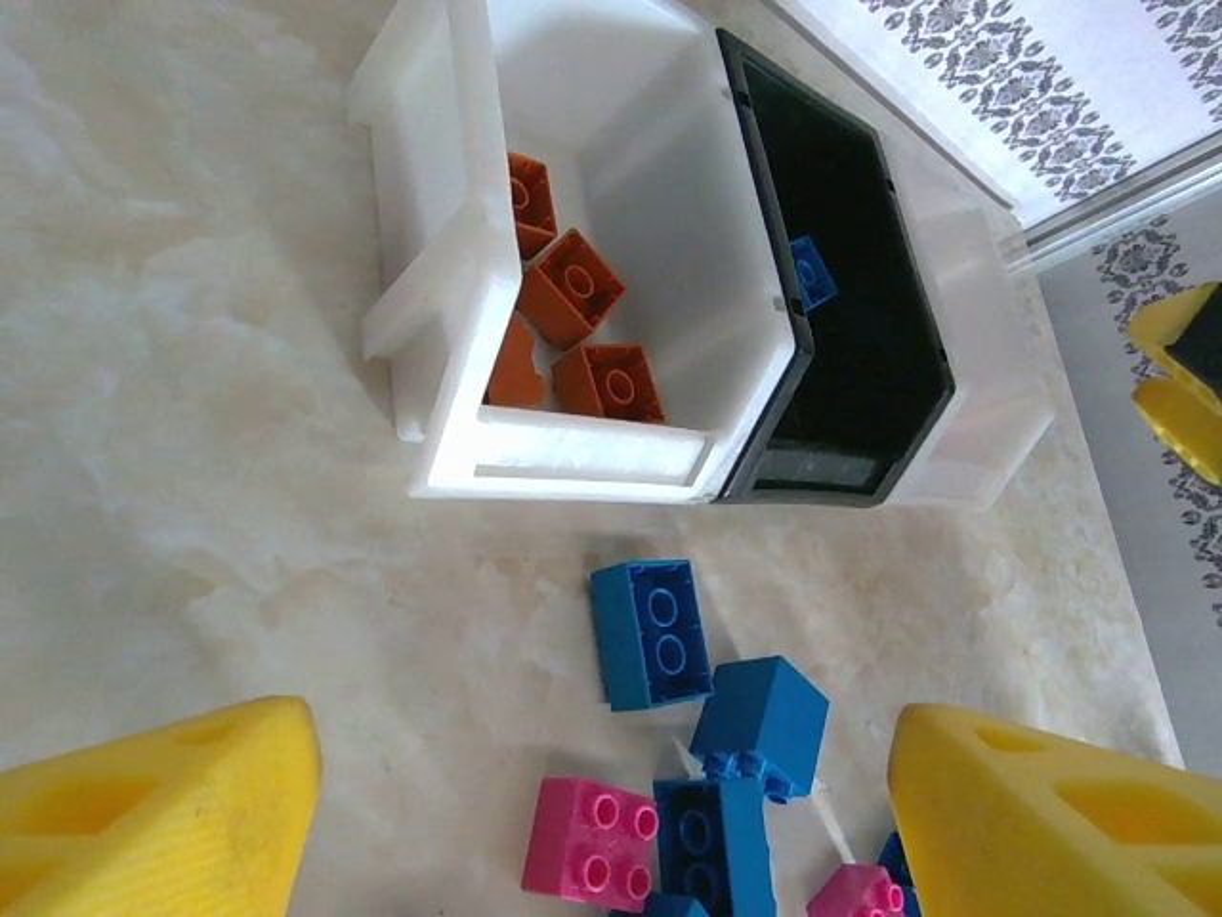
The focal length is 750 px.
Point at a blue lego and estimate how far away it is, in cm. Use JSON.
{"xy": [646, 610], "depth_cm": 25.4}
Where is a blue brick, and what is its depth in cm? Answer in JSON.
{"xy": [711, 820], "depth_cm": 24.0}
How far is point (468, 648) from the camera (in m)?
0.23
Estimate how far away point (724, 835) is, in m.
0.23
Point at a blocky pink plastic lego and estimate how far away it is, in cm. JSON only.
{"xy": [596, 830], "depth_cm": 21.3}
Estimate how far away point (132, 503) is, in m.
0.18
